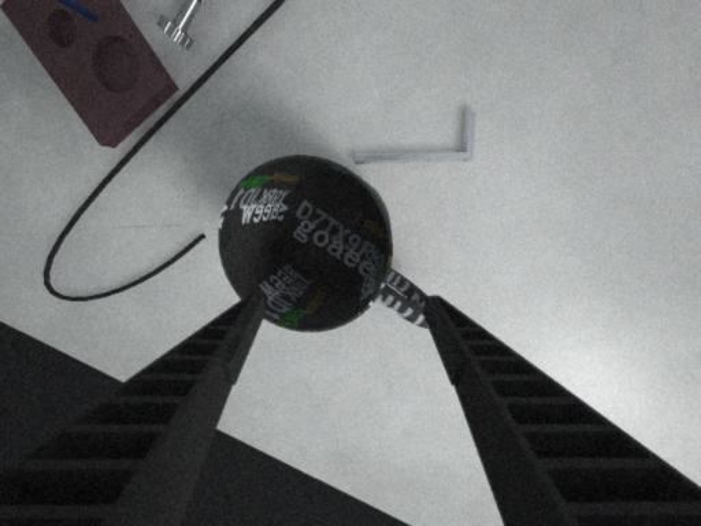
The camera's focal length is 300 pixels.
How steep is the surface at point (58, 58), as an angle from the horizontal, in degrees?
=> 0
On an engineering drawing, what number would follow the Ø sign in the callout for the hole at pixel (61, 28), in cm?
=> 2.1
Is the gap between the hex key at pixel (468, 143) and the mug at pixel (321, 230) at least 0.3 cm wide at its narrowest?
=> Yes.
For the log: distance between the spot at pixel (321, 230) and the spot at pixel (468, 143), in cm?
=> 10.7
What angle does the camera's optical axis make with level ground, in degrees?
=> 75
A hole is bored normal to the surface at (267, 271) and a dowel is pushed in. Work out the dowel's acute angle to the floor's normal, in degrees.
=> 89
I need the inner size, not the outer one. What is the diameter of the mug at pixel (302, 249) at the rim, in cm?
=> 8.1
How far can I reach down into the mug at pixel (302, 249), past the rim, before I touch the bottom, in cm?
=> 6.9
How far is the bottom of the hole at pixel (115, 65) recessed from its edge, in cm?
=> 0.8
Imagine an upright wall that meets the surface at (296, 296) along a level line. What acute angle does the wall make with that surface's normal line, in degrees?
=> 89
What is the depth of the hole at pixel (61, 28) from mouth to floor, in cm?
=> 0.9
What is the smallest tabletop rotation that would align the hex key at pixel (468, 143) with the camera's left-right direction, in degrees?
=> 1
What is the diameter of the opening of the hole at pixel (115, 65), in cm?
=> 3.3
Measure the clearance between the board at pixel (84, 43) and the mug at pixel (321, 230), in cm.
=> 9.8
